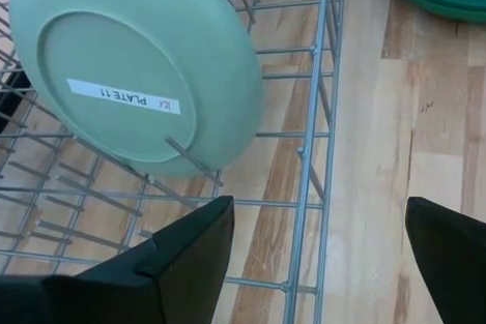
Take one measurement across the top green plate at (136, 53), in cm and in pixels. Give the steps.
Physical size: about 16.8 cm
Edge pixels: (25, 70), (259, 70)
Size in pixels = 259 - 25 = 234 px
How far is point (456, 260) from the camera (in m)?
0.078
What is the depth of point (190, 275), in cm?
7.2
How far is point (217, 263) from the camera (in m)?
0.089
